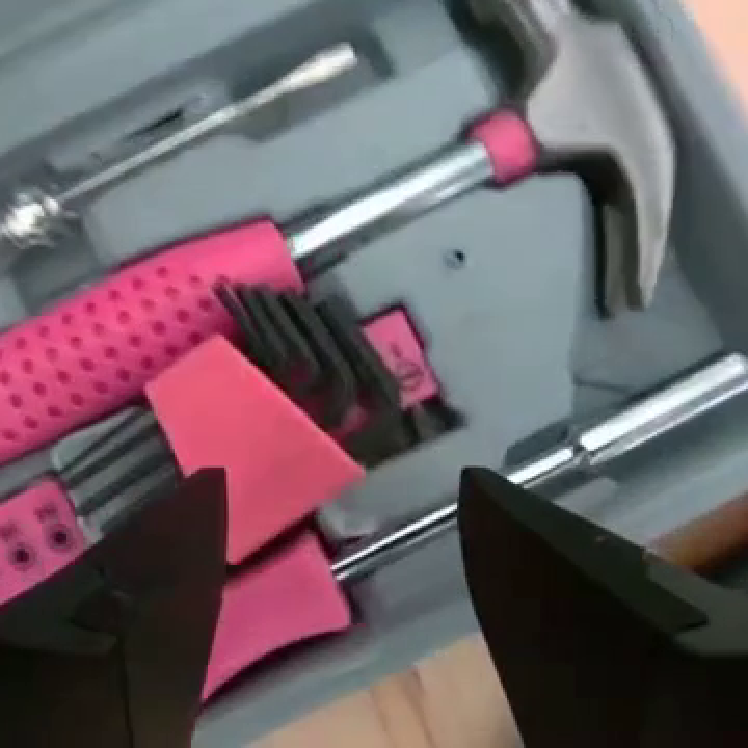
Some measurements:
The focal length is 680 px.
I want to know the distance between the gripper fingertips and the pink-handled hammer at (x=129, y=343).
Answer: About 0.049 m
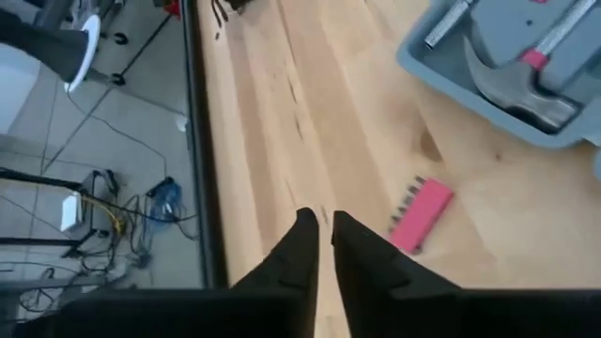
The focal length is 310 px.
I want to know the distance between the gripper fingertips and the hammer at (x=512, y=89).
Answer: About 0.141 m
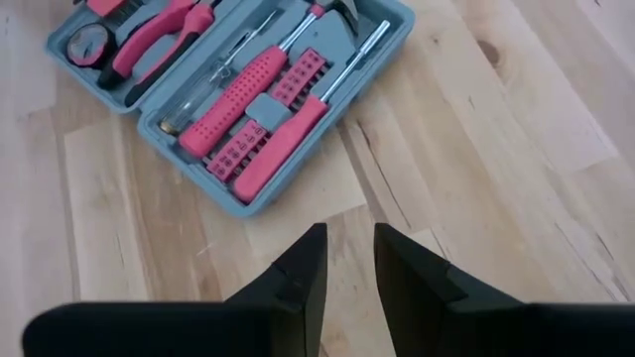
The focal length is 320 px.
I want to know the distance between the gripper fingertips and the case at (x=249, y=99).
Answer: About 0.166 m
